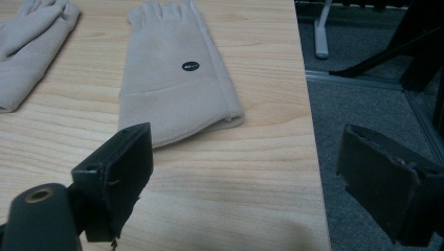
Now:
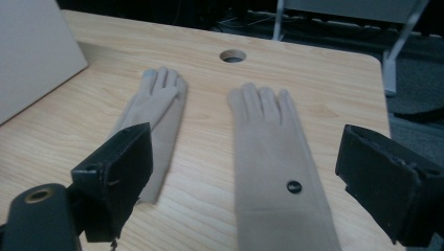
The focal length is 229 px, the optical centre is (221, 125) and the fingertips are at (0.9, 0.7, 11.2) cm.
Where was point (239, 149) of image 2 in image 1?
[132, 48]
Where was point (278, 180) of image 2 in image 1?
[173, 63]
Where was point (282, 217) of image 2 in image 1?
[174, 91]
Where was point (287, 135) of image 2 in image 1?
[187, 28]
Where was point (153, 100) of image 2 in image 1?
[28, 18]
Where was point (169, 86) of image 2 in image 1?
[51, 5]
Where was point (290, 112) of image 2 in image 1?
[192, 12]
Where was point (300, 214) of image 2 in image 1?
[193, 85]
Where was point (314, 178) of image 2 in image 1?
[216, 59]
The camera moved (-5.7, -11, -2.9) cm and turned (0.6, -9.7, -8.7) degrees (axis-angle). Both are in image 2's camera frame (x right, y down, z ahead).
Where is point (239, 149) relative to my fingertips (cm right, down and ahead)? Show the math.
Same point in image 1: (132, 48)
Lens distortion: small
Without the rotation = (132, 48) rotated by (-0.6, 9.7, 8.7) degrees = (186, 45)
Disparity in y = 45 − 149 = -104 px
Pixels from centre = 45 − 125 = -80 px
Depth = (focal length × move down − pixels from centre × move ahead) ÷ disparity = (229 × (-11) − (-80) × (-2.9)) ÷ (-104) = (-2519 − 232) ÷ (-104) = -2751 ÷ (-104) = 26.5 cm
Right of the camera = (x − centre x) × depth ÷ focal length = (239 − 221) × 26.5 ÷ 229 = 2.1 cm
Down from the camera = (y − centre y) × depth ÷ focal length = (149 − 125) × 26.5 ÷ 229 = 2.8 cm
From the fingertips = (right, down, depth) − fingertips = (2.1, 2.8, 26.5) − (0.9, 0.7, 11.2) = (1.2, 2.1, 15.3) cm
Is that point where the fingertips would close? no
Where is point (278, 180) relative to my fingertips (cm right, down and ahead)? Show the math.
Same point in image 1: (173, 63)
Lens distortion: small
Without the rotation = (173, 63) rotated by (-0.6, 9.7, 8.7) degrees = (222, 63)
Disparity in y = 63 − 180 = -117 px
Pixels from centre = 63 − 125 = -62 px
Depth = (focal length × move down − pixels from centre × move ahead) ÷ disparity = (229 × (-11) − (-62) × (-2.9)) ÷ (-117) = (-2519 − 179.8) ÷ (-117) = -2698.8 ÷ (-117) = 23.1 cm
Right of the camera = (x − centre x) × depth ÷ focal length = (278 − 221) × 23.1 ÷ 229 = 5.7 cm
Down from the camera = (y − centre y) × depth ÷ focal length = (180 − 125) × 23.1 ÷ 229 = 5.5 cm
From the fingertips = (right, down, depth) − fingertips = (5.7, 5.5, 23.1) − (0.9, 0.7, 11.2) = (4.8, 4.8, 11.9) cm
Is that point where the fingertips would close? no
